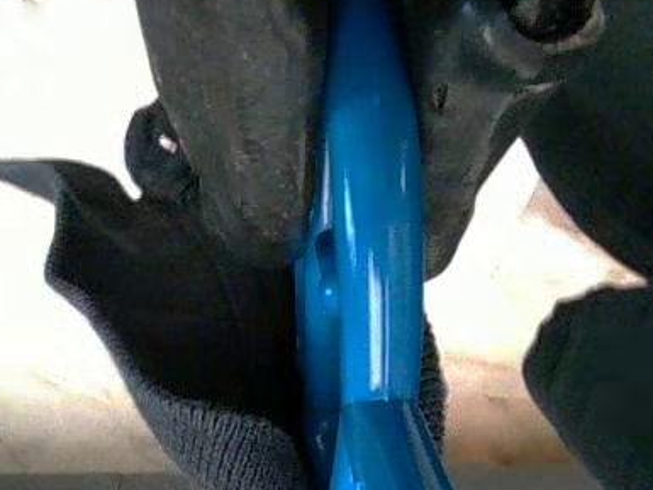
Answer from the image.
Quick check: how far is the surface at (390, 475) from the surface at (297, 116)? approximately 1.4 in
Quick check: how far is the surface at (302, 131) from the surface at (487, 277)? approximately 38.4 in
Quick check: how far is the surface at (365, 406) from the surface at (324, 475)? approximately 1.1 in
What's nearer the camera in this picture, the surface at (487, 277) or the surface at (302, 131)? the surface at (302, 131)
